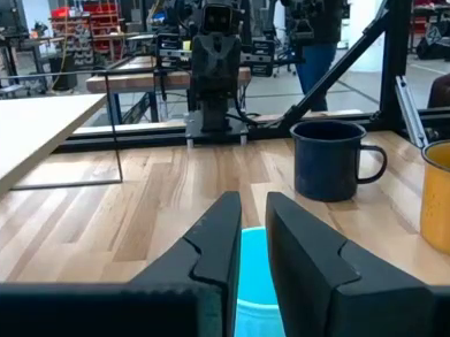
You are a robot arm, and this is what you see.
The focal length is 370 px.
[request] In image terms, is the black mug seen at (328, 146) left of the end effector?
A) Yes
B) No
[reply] B
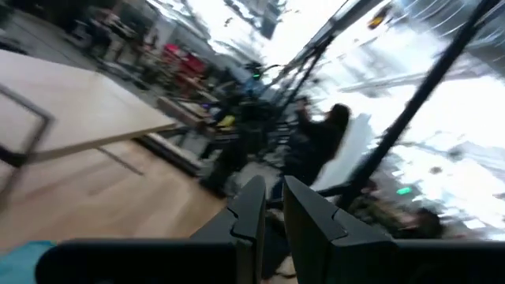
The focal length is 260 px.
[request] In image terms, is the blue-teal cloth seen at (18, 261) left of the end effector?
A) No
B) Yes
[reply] B
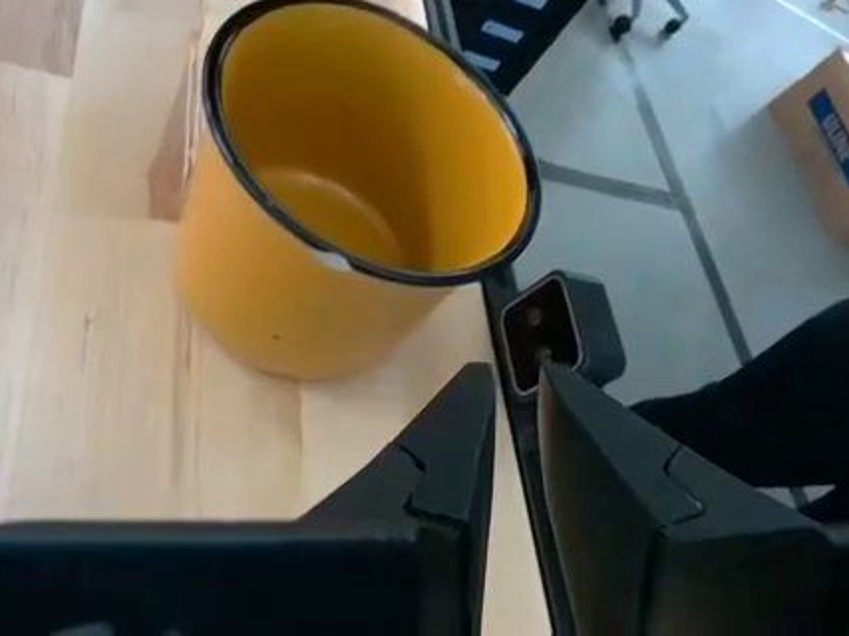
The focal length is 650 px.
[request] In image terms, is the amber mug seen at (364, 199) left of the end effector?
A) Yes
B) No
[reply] A
